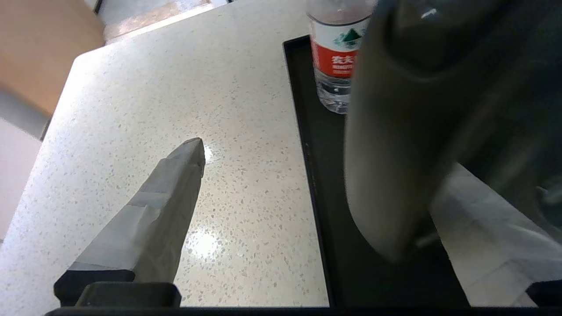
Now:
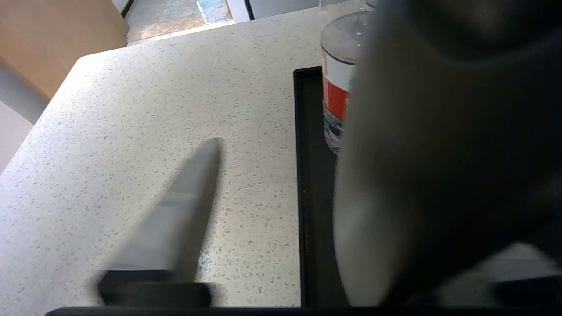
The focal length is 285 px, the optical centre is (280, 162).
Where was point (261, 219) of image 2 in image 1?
[273, 173]
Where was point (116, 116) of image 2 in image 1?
[125, 106]
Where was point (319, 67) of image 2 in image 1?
[307, 36]
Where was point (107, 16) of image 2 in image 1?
[81, 15]
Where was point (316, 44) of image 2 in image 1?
[301, 15]
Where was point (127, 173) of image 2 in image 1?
[147, 153]
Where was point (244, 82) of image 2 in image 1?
[238, 59]
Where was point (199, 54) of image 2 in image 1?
[191, 39]
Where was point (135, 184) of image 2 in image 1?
[157, 161]
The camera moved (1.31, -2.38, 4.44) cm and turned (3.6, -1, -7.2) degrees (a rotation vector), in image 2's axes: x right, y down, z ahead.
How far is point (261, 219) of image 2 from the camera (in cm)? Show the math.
Same point in image 1: (273, 173)
Lens distortion: small
Without the rotation = (273, 173) rotated by (-3.6, 1, 7.2) degrees = (275, 190)
Disparity in y = 190 − 219 = -29 px
Pixels from centre = 190 − 162 = 28 px
Depth = (focal length × move down − pixels from centre × move ahead) ÷ disparity = (285 × (-2.38) − 28 × 4.44) ÷ (-29) = (-678.3 − 124.32) ÷ (-29) = -802.62 ÷ (-29) = 27.7 cm
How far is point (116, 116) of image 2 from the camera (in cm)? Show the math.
Same point in image 1: (125, 106)
Lens distortion: small
Without the rotation = (125, 106) rotated by (-3.6, 1, 7.2) degrees = (140, 107)
Disparity in x = 140 − 116 = 24 px
Pixels from centre = 140 − 280 = -140 px
Depth = (focal length × move right − pixels from centre × move ahead) ÷ disparity = (285 × 1.31 − (-140) × 4.44) ÷ 24 = (373.35 − (-621.6)) ÷ 24 = 994.95 ÷ 24 = 41.5 cm
